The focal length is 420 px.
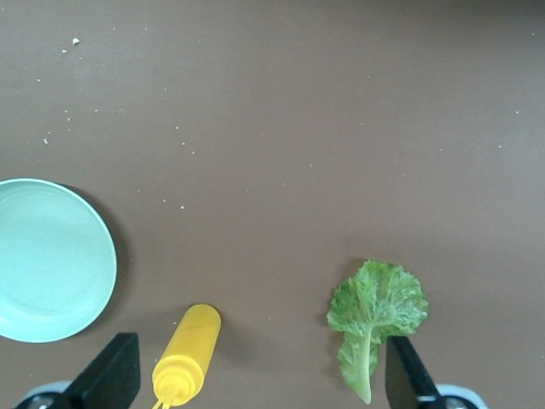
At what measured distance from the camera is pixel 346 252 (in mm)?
525

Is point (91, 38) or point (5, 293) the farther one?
point (5, 293)

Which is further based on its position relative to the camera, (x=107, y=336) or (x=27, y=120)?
(x=107, y=336)

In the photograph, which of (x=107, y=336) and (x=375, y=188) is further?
(x=107, y=336)

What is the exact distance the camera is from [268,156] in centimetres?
50.8

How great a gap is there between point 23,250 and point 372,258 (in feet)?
1.407

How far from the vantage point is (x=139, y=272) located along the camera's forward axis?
1.751 ft

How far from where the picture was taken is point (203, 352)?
444 millimetres

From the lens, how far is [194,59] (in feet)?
1.618

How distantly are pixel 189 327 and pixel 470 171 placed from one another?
1.254ft

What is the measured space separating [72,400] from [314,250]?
16.61 inches

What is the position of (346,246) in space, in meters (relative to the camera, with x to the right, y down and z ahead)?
(0.093, 0.052, 0.524)

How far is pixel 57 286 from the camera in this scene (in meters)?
0.534

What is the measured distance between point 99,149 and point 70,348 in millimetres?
257

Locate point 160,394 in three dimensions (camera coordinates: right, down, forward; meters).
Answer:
(-0.101, 0.172, 0.391)

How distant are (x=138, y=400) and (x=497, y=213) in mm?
519

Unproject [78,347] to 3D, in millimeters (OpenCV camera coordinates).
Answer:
(-246, 182, 550)

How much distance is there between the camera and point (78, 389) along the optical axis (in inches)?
4.64

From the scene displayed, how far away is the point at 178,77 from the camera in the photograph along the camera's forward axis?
497mm

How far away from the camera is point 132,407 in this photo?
56.1cm

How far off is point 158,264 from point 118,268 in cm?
5.0
